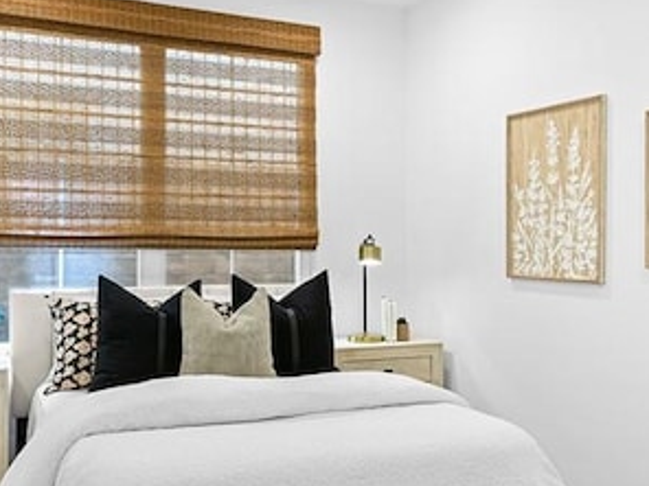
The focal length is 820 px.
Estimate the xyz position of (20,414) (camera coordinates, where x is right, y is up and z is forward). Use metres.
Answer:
(-1.39, -0.79, 3.72)

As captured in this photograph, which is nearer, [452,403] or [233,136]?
[452,403]

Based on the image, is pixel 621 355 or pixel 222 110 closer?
pixel 621 355

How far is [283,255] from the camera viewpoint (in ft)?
15.4

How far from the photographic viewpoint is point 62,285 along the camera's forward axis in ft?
13.5

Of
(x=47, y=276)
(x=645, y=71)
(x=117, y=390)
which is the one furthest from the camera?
(x=47, y=276)

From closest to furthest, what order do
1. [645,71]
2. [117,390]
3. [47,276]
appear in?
[117,390], [645,71], [47,276]

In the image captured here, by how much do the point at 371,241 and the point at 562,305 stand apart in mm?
1202

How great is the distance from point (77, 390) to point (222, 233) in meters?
1.38

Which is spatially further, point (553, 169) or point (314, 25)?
point (314, 25)

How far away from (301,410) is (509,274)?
1.75m

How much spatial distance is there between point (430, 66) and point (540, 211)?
130 cm

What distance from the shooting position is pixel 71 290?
4.10 metres

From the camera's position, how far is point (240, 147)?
177 inches

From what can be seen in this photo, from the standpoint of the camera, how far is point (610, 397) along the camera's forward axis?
11.3ft

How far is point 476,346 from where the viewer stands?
4.27m

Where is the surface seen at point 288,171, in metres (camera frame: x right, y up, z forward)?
(-0.20, 0.40, 4.62)

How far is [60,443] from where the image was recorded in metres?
2.33

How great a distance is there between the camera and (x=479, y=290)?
4.27 meters

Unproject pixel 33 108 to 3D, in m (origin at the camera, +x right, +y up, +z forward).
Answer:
(-1.41, 0.65, 4.00)

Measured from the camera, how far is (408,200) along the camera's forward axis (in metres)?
4.92

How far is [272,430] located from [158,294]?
1.69m

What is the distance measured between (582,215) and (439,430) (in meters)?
1.54
